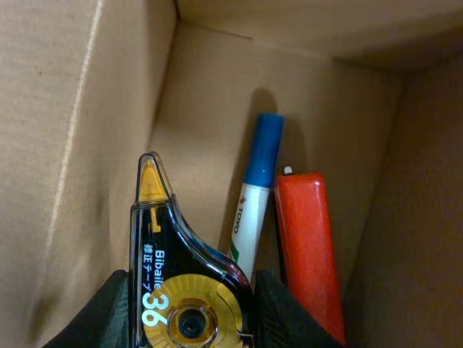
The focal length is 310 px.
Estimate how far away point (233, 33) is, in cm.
17.0
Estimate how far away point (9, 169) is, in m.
0.085
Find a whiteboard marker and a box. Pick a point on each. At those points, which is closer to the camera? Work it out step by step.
Whiteboard marker: pixel (267, 136), depth ≈ 16.1 cm
Box: pixel (42, 88), depth ≈ 8.2 cm
Depths: 8.2 < 16.1
Answer: box
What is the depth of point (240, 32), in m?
0.167
